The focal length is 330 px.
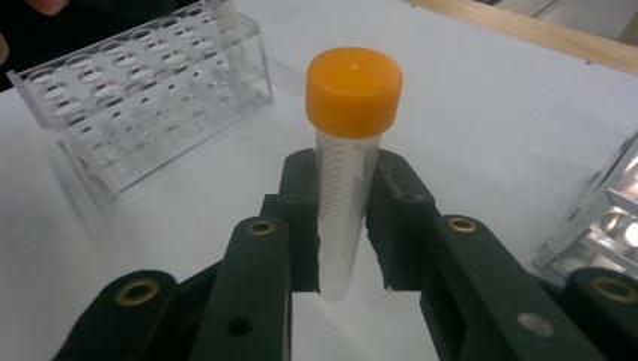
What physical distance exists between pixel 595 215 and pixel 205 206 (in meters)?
0.218

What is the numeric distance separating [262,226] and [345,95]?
0.112 feet

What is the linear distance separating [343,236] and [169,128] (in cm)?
19.5

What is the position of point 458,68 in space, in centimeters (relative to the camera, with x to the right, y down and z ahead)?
(13.5, -10.8, 31.6)

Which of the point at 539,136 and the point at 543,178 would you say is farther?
the point at 539,136

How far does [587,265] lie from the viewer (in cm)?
16.2

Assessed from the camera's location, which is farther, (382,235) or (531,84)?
(531,84)

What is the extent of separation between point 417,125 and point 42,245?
28.3 cm

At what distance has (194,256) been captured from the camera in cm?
20.5

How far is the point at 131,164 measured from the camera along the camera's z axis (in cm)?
23.7

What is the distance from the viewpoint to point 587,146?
0.244 m

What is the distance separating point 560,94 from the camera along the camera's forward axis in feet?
0.926

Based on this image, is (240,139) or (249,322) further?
(240,139)

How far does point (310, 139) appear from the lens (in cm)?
26.5

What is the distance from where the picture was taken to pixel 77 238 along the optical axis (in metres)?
0.217

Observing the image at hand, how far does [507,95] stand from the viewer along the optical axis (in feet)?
0.938

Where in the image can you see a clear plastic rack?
(142, 98)

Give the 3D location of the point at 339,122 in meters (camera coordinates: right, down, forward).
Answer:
(0.004, -0.012, 0.067)
